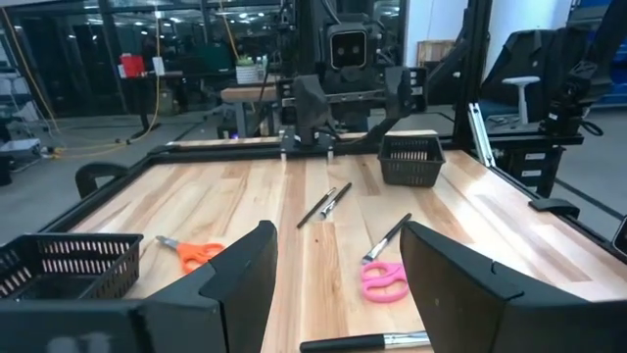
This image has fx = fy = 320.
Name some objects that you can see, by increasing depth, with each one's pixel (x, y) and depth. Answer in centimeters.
1. pink scissors: [394, 272], 36.0 cm
2. black plastic basket: [47, 266], 37.7 cm
3. orange scissors: [192, 256], 40.0 cm
4. black pen: [378, 248], 40.3 cm
5. black plastic basket: [406, 161], 54.7 cm
6. potted plant: [247, 72], 208.1 cm

